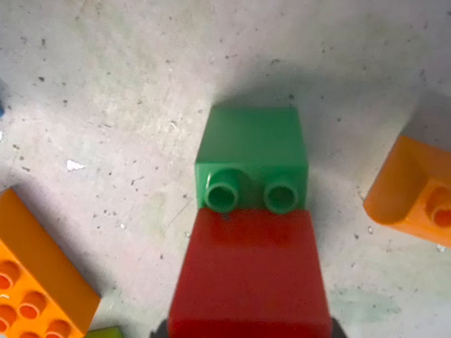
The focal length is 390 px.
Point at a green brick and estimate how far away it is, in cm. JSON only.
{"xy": [251, 161], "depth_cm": 10.7}
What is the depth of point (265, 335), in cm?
7.5
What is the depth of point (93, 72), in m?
0.141
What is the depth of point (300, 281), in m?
0.084
